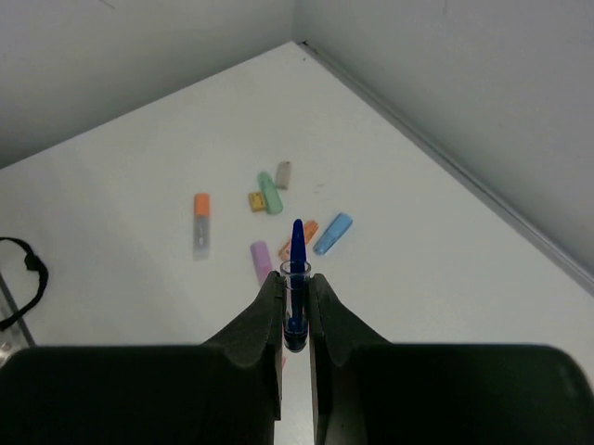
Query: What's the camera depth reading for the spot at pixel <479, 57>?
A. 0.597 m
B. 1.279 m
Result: A. 0.597 m
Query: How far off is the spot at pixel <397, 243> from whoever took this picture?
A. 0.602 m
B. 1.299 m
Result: A. 0.602 m
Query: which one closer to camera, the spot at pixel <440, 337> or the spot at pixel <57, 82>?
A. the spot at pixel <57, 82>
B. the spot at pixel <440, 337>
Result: B. the spot at pixel <440, 337>
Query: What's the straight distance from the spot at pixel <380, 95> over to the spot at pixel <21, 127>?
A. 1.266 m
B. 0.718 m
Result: B. 0.718 m
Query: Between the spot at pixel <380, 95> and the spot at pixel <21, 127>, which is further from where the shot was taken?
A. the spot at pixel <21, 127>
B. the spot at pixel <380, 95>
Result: B. the spot at pixel <380, 95>
